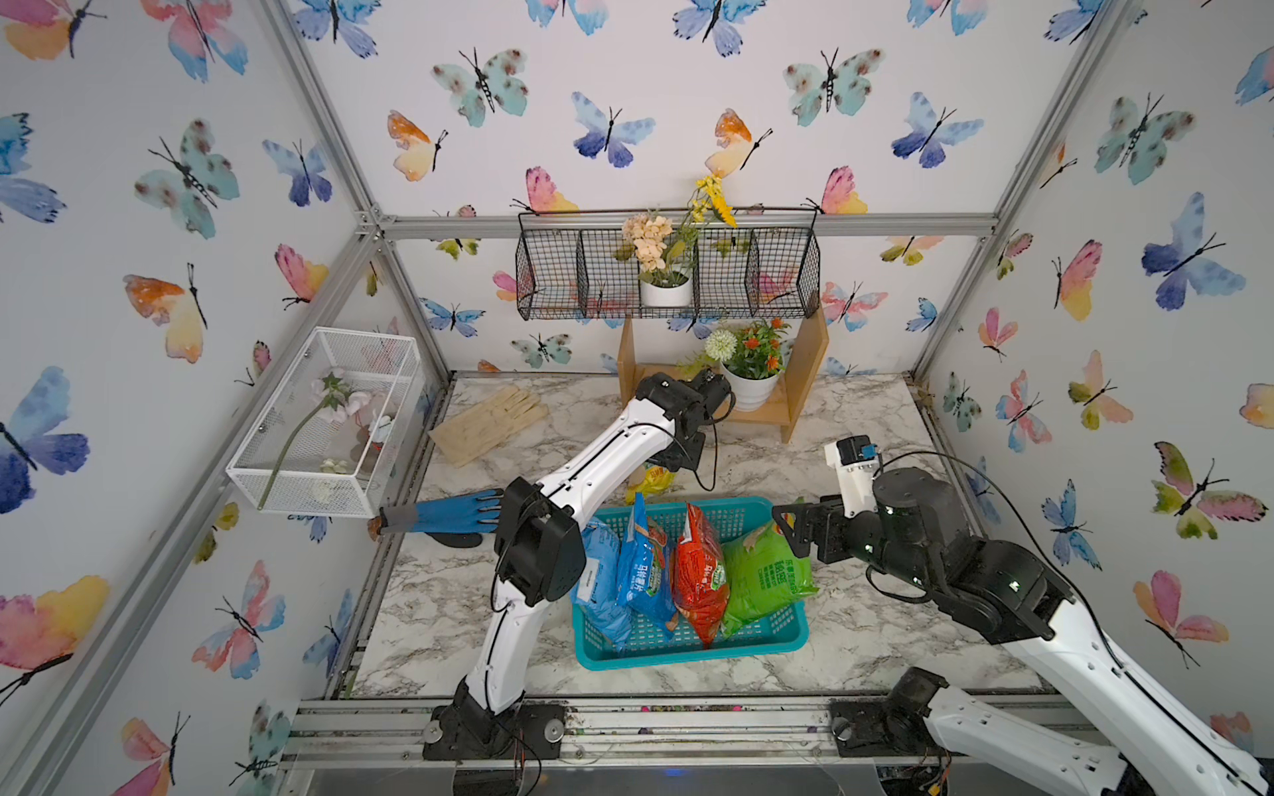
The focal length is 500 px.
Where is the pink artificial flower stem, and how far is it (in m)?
(338, 400), 0.761 m
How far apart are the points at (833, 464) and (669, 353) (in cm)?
62.3
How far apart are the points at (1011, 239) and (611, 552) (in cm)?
93.9
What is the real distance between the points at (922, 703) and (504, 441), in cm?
87.7
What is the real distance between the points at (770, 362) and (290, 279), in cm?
82.2
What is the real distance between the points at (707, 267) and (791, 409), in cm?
34.2
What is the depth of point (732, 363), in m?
1.001
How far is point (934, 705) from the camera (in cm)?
63.8
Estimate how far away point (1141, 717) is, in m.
0.401
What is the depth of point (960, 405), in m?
1.120
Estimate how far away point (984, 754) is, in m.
0.580
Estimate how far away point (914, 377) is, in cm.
125.8
